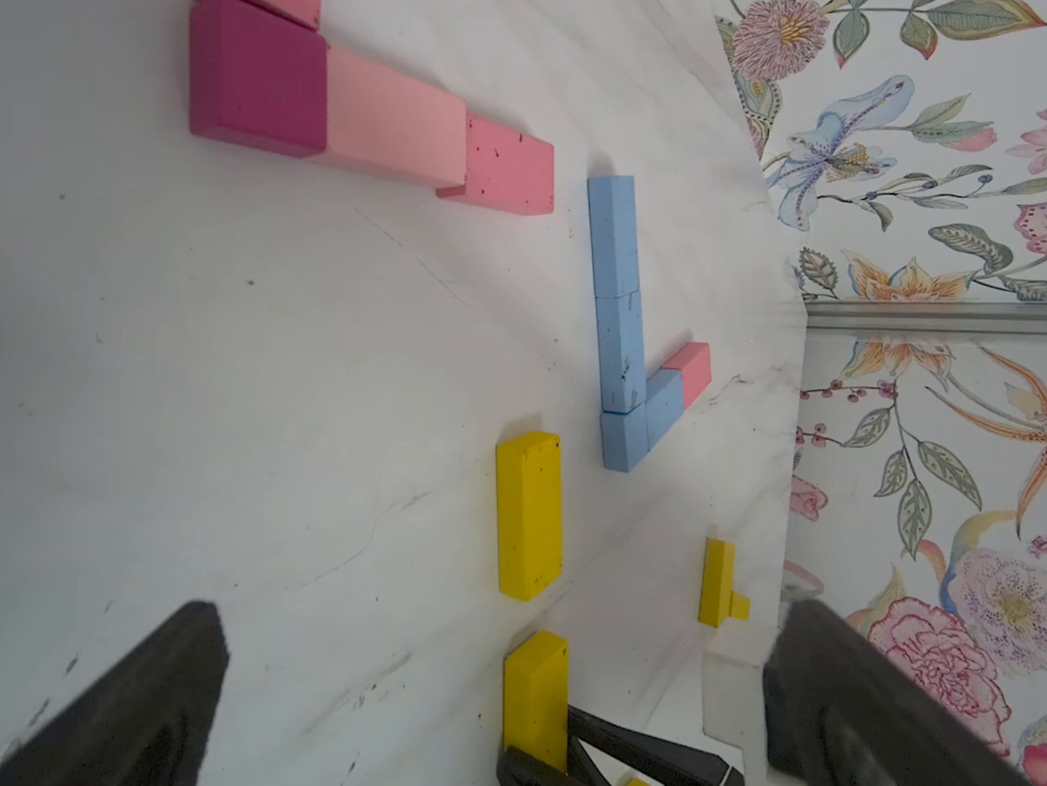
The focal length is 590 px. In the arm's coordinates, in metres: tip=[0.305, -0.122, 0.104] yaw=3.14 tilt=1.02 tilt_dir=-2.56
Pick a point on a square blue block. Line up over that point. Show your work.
Square blue block: at (626, 443)
Where the gripper would land: (208, 520)
Gap right in the image ≈ 0.220 m
Gap up in the image ≈ -0.016 m, after correcting for the viewing angle (in raw pixels, the point is above the landing spot)
Image right, in the arm's axes = (cos(yaw), sin(yaw)) = (cos(3.14), sin(3.14)) = (-1.000, 0.002)
Image up, in the arm's axes = (-sin(yaw), cos(yaw)) = (-0.002, -1.000)
Move = gap right · image right + gap up · image up = 0.220 · (-1.000, 0.002) + (-0.016) · (-0.002, -1.000) = (-0.220, 0.016) m
Goal = tip + move = (0.305, -0.122) + (-0.220, 0.016) = (0.085, -0.106) m
Distance to move = √((-0.220)² + 0.016²) = 0.221 m
Lined up before the move (within 0.02 m)? 0.221 ≥ 0.02, so no
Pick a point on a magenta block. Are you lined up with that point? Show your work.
Magenta block: at (255, 56)
Where the gripper would land: (208, 520)
Gap right in the image ≈ 0.002 m
Gap up in the image ≈ 0.109 m
Image right, in the arm's axes = (cos(yaw), sin(yaw)) = (cos(3.14), sin(3.14)) = (-1.000, 0.002)
Image up, in the arm's axes = (-sin(yaw), cos(yaw)) = (-0.002, -1.000)
Move = gap right · image right + gap up · image up = 0.002 · (-1.000, 0.002) + 0.109 · (-0.002, -1.000) = (-0.002, -0.109) m
Goal = tip + move = (0.305, -0.122) + (-0.002, -0.109) = (0.303, -0.231) m
Distance to move = √((-0.002)² + (-0.109)²) = 0.109 m
Lined up (within 0.02 m)? 0.109 ≥ 0.02, so no
